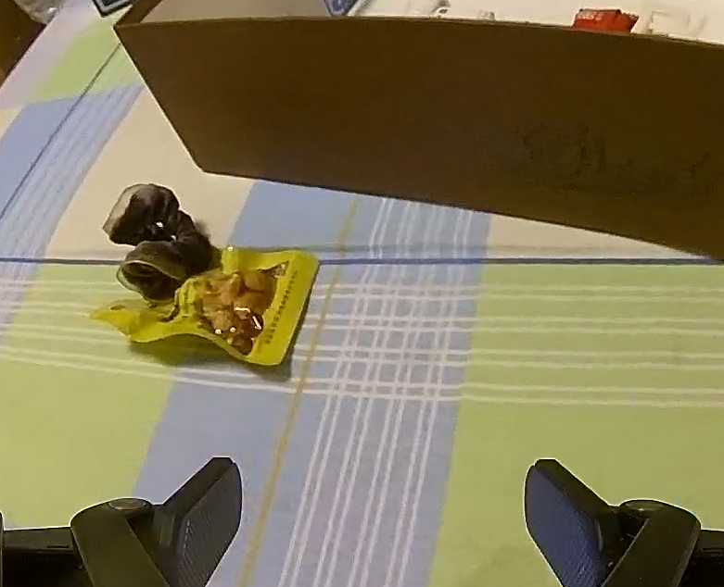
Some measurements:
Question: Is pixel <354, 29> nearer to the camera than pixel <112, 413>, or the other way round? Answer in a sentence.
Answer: Pixel <354, 29> is the nearer one.

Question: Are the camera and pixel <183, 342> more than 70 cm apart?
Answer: Nope.

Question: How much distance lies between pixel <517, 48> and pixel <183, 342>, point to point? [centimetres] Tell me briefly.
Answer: Somewhere around 22 cm.

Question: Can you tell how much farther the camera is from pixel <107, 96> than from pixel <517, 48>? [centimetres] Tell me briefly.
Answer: Roughly 28 cm farther from the camera.

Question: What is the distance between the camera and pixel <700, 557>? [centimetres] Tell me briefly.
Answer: About 8 cm.

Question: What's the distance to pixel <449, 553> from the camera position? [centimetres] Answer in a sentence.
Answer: The camera is 25 cm from pixel <449, 553>.

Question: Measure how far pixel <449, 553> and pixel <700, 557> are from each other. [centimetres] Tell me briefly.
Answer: Just about 19 cm.

